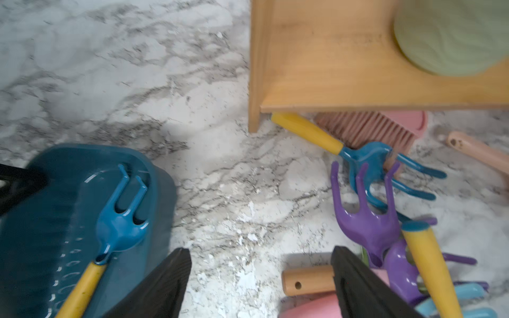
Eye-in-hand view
[request] Tell me how the hand must move, in its own frame, to be at the yellow handle @ [73, 308]. Tell me briefly.
[reply] 209 millimetres to the left, 146 millimetres down and 46 millimetres forward from the fingertips.
